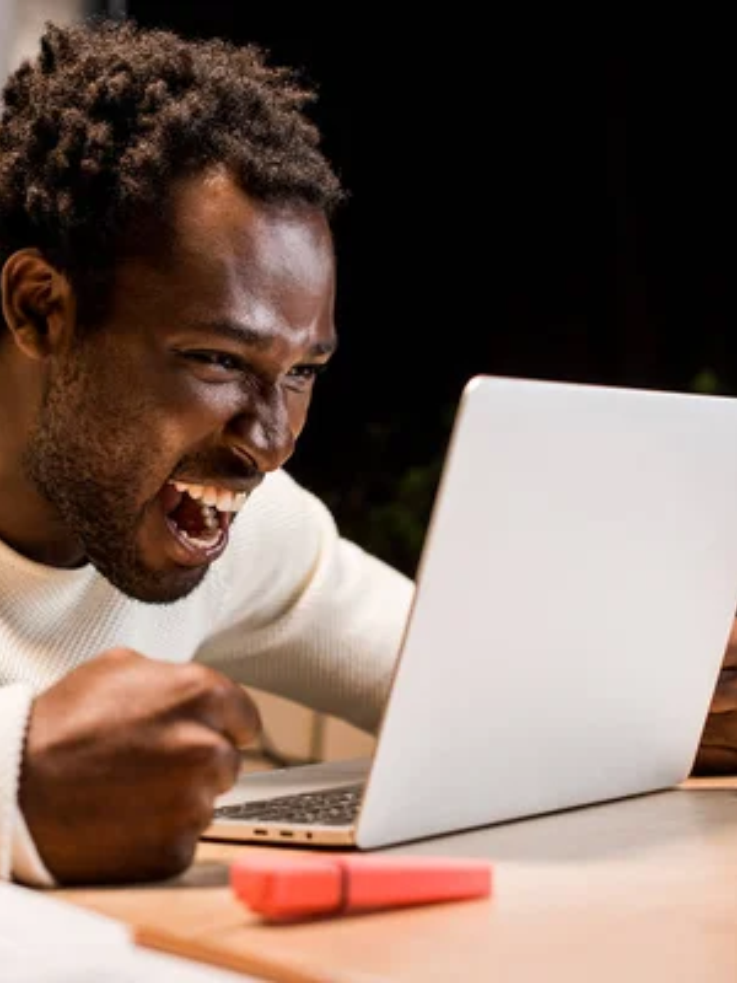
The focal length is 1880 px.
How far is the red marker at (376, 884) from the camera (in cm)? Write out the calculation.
Opposite edges: (232, 891), (492, 884)
Actual span across the line of sight ≈ 11.9 cm
Span in pixels = √((492 − 232)² + (891 − 884)²) = 260 px
Depth = focal length × actual span / span in pixels = 1880 × 11.9 / 260 = 86.0 cm
